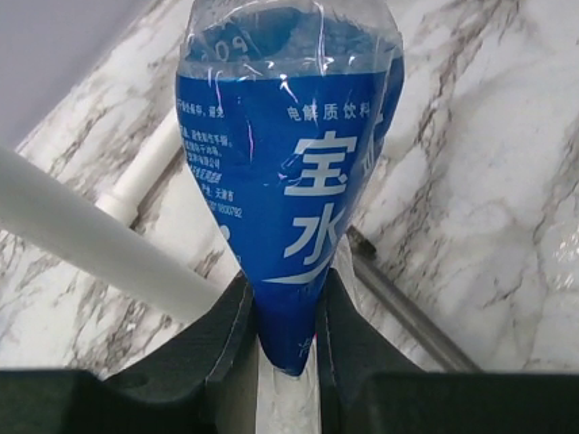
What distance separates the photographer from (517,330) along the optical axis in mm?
284

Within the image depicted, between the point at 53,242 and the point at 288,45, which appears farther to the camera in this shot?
the point at 53,242

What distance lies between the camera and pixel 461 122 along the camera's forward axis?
0.360m

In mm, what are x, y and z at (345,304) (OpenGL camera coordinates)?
(12, -19, -113)

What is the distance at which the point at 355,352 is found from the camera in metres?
0.087

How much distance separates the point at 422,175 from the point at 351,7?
0.263m

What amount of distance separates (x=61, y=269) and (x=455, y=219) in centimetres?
34.3

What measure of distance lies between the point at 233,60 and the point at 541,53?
324 millimetres

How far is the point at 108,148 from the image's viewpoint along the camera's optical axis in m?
0.530

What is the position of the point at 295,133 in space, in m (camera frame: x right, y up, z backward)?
(0.001, 0.016, -0.101)

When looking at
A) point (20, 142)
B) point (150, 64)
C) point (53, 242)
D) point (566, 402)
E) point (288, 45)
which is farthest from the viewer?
point (20, 142)

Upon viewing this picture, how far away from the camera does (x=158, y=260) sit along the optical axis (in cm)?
24.6

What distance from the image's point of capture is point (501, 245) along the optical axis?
1.015ft

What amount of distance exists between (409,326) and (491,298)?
0.053 m

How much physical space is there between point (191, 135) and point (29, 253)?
457mm

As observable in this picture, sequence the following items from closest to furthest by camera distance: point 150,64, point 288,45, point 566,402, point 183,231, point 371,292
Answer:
point 566,402 < point 288,45 < point 371,292 < point 183,231 < point 150,64

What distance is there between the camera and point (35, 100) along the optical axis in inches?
24.18

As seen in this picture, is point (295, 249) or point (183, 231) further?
point (183, 231)

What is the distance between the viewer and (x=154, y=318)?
0.405 m

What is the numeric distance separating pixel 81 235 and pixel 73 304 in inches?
10.66

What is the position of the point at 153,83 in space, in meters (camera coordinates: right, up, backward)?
(-0.139, 0.137, -0.547)

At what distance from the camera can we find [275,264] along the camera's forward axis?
0.112 meters

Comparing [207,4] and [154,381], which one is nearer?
[154,381]
